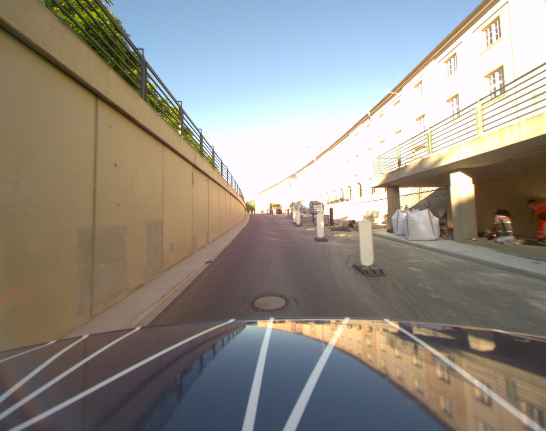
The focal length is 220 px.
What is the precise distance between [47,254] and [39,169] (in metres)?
0.93

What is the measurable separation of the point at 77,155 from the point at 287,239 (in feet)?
31.9

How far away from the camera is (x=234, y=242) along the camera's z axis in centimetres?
1076

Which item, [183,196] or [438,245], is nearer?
[183,196]

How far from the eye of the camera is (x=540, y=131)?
4.87 meters

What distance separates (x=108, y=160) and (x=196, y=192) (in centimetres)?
422

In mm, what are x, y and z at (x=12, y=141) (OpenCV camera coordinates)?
(-2507, -710, 2098)

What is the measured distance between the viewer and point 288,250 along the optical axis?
29.0 ft

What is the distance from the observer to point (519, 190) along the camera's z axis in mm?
9283

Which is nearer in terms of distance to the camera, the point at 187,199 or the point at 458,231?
the point at 187,199

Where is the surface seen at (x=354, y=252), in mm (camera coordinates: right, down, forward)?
(2899, 1302, 8012)

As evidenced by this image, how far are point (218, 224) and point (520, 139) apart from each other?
416 inches

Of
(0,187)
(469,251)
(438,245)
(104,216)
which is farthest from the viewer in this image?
(438,245)

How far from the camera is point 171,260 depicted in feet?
18.2

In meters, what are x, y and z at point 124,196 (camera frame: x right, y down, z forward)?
(-2.53, -0.33, 3.76)

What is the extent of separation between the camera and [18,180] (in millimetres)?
2151

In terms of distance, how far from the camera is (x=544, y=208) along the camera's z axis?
319 inches

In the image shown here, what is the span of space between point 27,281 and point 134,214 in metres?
1.91

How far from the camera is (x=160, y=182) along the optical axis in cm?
500

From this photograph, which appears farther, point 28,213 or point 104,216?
point 104,216

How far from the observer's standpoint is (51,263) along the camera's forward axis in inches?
98.8

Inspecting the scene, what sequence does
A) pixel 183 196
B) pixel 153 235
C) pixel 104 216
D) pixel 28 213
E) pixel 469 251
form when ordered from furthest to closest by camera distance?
1. pixel 469 251
2. pixel 183 196
3. pixel 153 235
4. pixel 104 216
5. pixel 28 213

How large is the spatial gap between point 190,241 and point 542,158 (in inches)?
407
